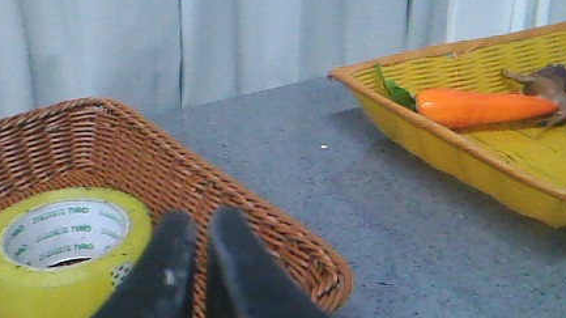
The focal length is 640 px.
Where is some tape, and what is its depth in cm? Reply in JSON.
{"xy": [58, 250], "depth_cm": 43.9}
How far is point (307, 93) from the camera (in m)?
0.78
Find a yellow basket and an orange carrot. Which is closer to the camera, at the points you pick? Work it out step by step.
Yellow basket: pixel (533, 189), depth: about 46.0 cm
Orange carrot: pixel (452, 109), depth: about 62.2 cm
Comparison: 46.0 < 62.2
Closer to the camera: yellow basket
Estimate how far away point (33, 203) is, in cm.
43.9
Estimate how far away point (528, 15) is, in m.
0.89
